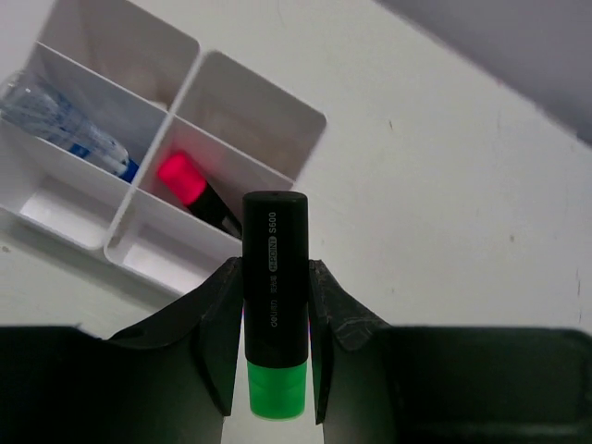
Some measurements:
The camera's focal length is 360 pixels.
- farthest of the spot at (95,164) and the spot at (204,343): the spot at (95,164)
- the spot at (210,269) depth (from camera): 0.33 m
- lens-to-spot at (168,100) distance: 0.31 m
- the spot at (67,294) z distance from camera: 0.30 m
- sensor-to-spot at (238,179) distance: 0.28 m
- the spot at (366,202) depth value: 0.40 m
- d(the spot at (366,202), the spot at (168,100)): 0.23 m
